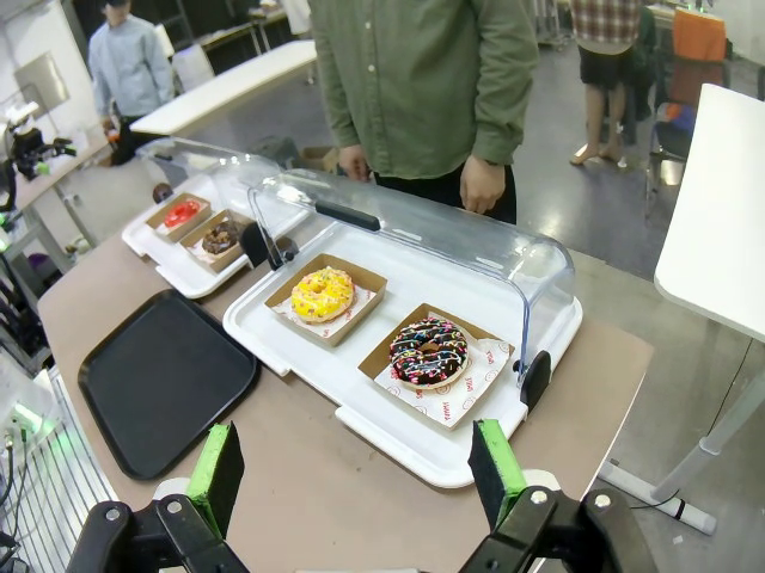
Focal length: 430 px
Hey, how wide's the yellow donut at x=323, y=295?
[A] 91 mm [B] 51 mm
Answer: [A] 91 mm
